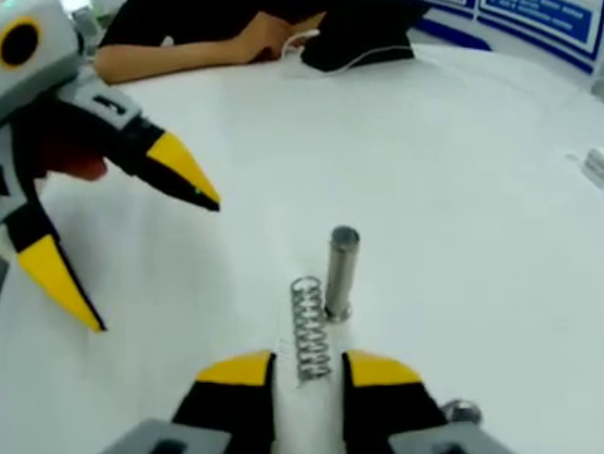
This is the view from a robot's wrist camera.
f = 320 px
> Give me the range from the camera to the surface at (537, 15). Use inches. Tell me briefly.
Along the camera's viewing axis, the surface at (537, 15) is 52.0 inches out.
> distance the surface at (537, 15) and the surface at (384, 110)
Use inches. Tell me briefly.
The distance separating the surface at (537, 15) and the surface at (384, 110) is roughly 88.8 inches.
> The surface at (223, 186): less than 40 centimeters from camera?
Yes.
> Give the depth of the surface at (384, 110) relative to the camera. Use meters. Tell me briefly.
The range from the camera to the surface at (384, 110) is 0.328 meters.
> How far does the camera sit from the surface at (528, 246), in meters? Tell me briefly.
The surface at (528, 246) has a depth from the camera of 0.183 meters.
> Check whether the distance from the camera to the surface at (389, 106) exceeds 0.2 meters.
Yes.
